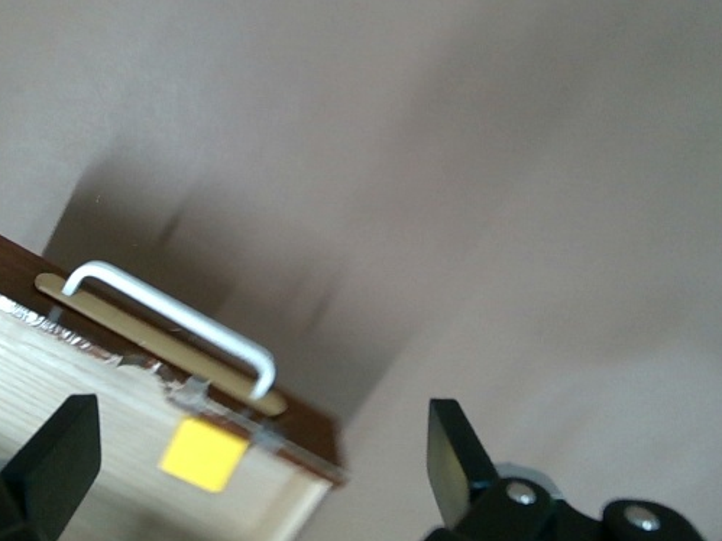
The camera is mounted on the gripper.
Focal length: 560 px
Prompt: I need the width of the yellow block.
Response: 5.2 cm.

